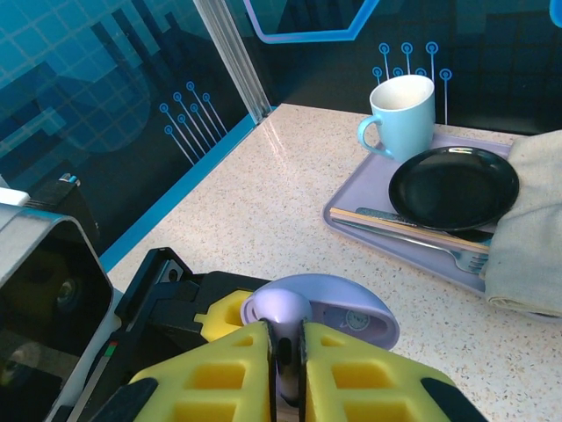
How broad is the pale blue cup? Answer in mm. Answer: 92 mm
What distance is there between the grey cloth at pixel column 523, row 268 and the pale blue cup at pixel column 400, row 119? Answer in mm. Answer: 229 mm
